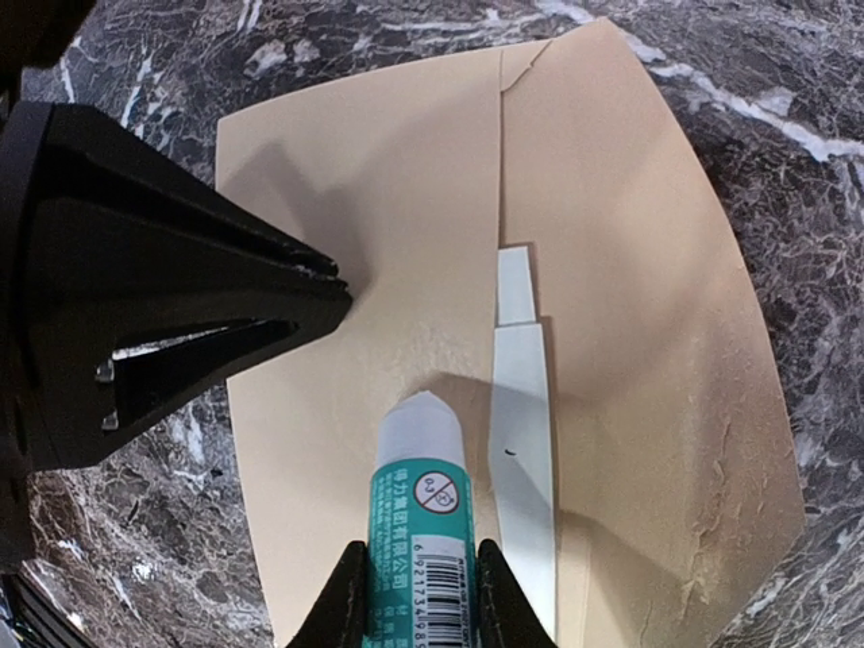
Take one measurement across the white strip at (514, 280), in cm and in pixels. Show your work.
True size ≈ 1.8 cm
Opposite edges: (513, 247), (517, 323)
Size in the image = √((517 - 513)² + (323 - 247)²) = 76 px
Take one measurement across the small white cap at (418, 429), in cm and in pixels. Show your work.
True size ≈ 1.9 cm
Opposite edges: (379, 430), (460, 429)
Size in the image = √((460 - 379)² + (430 - 429)²) = 81 px
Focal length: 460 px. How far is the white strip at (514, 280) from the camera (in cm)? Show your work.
Depth = focal length × true size / size in the image = 460 × 1.8 / 76 = 10.9 cm
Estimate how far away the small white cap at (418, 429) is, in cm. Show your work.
Depth = focal length × true size / size in the image = 460 × 1.9 / 81 = 10.8 cm
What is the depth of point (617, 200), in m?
0.102
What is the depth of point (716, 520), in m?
0.102
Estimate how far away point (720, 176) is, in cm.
9.7
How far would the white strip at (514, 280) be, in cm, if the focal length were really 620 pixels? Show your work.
Depth = focal length × true size / size in the image = 620 × 1.8 / 76 = 14.7 cm
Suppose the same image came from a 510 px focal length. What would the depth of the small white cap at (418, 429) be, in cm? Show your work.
Depth = focal length × true size / size in the image = 510 × 1.9 / 81 = 12.0 cm
